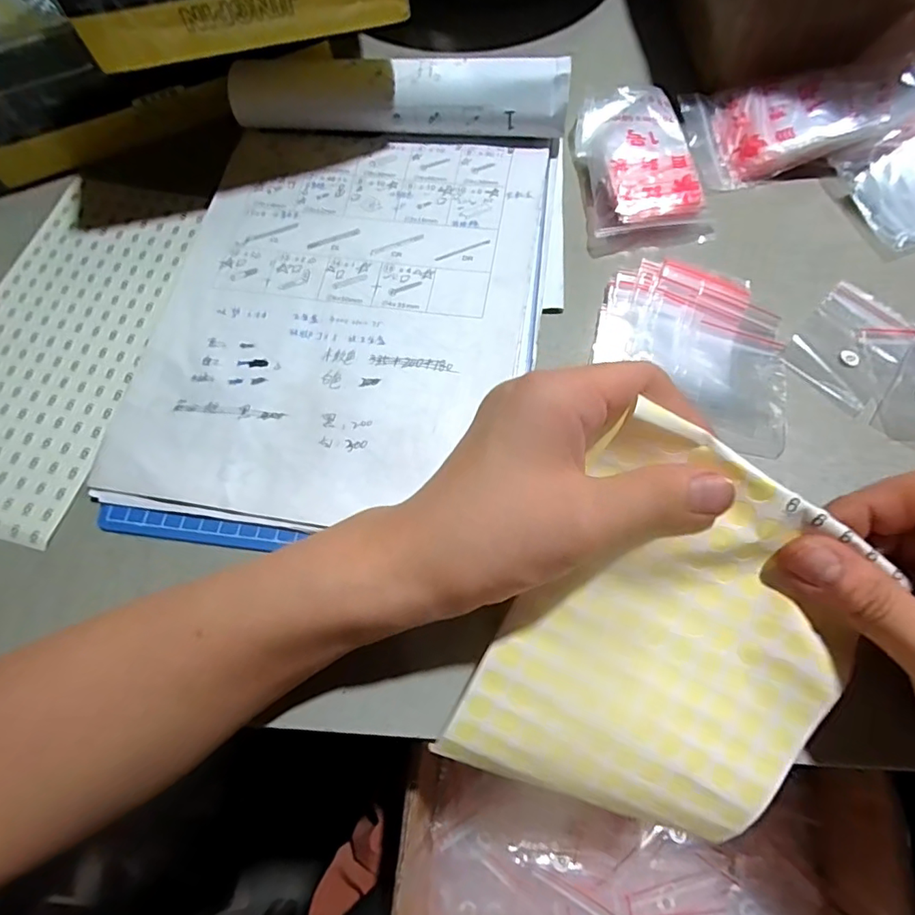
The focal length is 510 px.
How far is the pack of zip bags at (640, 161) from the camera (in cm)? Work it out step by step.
Opposite edges: (625, 86), (655, 246)
Real size ≈ 10.2 cm
Size in pixels = √((655 - 625)² + (246 - 86)²) = 163 px
Depth = focal length × real size / size in pixels = 510 × 10.2 / 163 = 31.9 cm
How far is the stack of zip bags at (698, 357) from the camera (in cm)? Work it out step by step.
Opposite edges: (605, 289), (785, 401)
Real size ≈ 11.6 cm
Size in pixels = √((785 - 605)² + (401 - 289)²) = 212 px
Depth = focal length × real size / size in pixels = 510 × 11.6 / 212 = 27.9 cm
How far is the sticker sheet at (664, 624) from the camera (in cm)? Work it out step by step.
Opposite edges: (698, 425), (508, 777)
Real size ≈ 16.0 cm
Size in pixels = √((698 - 508)² + (777 - 425)²) = 400 px
Depth = focal length × real size / size in pixels = 510 × 16.0 / 400 = 20.4 cm
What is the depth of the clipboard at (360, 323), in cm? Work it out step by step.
Opposite edges: (91, 496), (570, 60)
Real size ≈ 36.7 cm
Size in pixels = √((570 - 91)² + (496 - 60)²) = 648 px
Depth = focal length × real size / size in pixels = 510 × 36.7 / 648 = 28.9 cm
